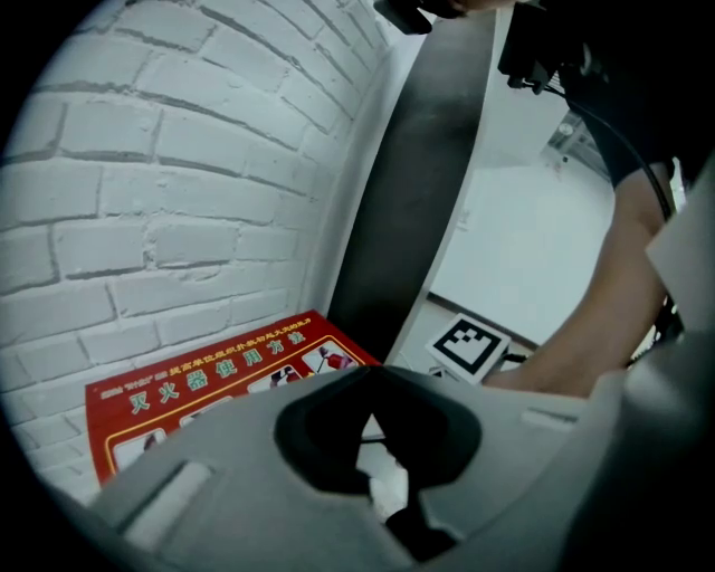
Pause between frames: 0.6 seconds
**Is the spot at (406, 135) at less than 160 mm from the camera? (Y/N)**
N.

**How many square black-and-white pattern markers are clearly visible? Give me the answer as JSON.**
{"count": 1}

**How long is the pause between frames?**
0.6 seconds

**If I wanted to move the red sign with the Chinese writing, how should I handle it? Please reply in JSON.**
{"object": "red sign", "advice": "Check whether it is fixed in place first; if it is loose, hold it by the edges, avoid bending it, and put it back where people can read it."}

**What's the depth to the dark pillar at (425, 168)?**
Depth: 297 mm.

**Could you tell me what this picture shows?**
A fisheye view past a gripper with dark fingers shows a white brick wall, a red sign with Chinese text, a tall dark panel and a person's bare arm on the right.

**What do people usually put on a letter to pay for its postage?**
A stamp

**How distant is the spot at (277, 183) from the dark pillar at (425, 168)?**
I get 283 mm.

